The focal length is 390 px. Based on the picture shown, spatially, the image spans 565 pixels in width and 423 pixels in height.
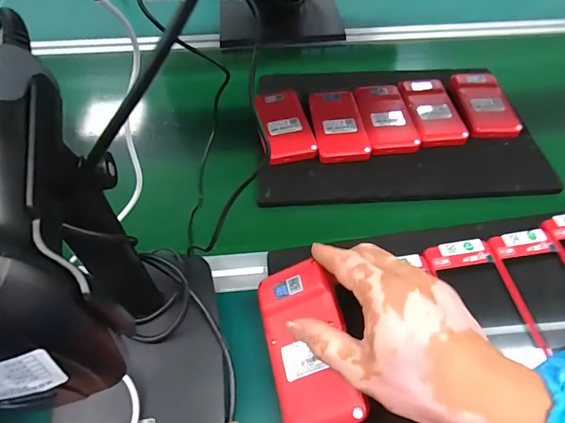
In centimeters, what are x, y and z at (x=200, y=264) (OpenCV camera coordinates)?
(-7.3, 4.8, 35.8)

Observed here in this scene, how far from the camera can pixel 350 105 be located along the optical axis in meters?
0.504

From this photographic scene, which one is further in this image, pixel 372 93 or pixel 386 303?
pixel 372 93

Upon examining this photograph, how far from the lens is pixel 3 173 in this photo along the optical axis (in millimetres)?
156

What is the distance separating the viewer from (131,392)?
11.26 inches

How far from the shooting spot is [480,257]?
341 mm

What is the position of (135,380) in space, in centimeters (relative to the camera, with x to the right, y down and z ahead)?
(-10.7, 12.4, 29.4)

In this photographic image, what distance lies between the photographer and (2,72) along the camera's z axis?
181 mm

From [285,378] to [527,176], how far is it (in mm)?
352

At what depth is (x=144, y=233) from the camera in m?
0.475

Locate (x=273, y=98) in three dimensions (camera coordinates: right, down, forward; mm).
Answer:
(-11, -147, 510)

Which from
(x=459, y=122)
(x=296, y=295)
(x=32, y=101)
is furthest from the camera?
(x=459, y=122)

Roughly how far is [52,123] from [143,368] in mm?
195

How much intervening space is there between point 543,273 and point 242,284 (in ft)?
0.931

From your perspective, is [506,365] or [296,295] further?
[296,295]

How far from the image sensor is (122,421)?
0.281 meters

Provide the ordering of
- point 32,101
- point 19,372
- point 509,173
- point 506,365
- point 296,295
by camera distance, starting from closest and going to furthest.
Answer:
point 19,372 < point 32,101 < point 506,365 < point 296,295 < point 509,173

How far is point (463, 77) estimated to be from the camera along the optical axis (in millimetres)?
533

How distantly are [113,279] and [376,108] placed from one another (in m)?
0.371

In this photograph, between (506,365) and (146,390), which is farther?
(146,390)

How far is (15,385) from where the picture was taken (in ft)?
0.486

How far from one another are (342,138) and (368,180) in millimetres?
62

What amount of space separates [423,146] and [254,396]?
0.333 metres
